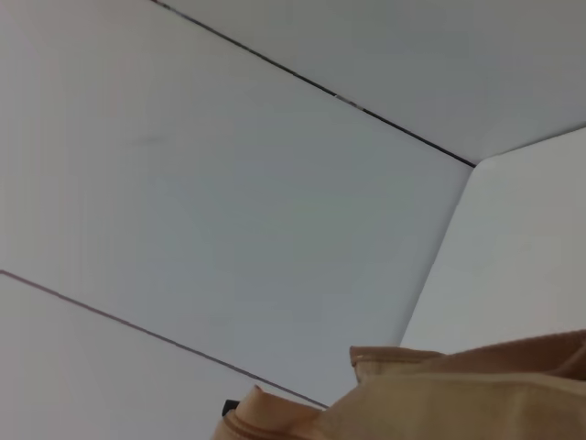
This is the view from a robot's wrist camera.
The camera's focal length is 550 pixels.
Prompt: Say the depth of the point at column 0, row 251.
Response: 684 millimeters

Prompt: What is the depth value of the point at column 291, row 335?
Response: 745 millimeters

Prompt: Tell me if the point at column 572, row 82 is nearer to the camera than 310 millimeters. Answer yes or no.
Response: no

Prompt: Tell me the distance from the viewpoint to the point at column 217, row 339.
Response: 727 millimeters

Prompt: What's the depth to the point at column 39, row 94?
Response: 701 millimeters

Prompt: Where along the depth axis is the point at column 69, row 91, counting from the camera?
Response: 708 millimeters

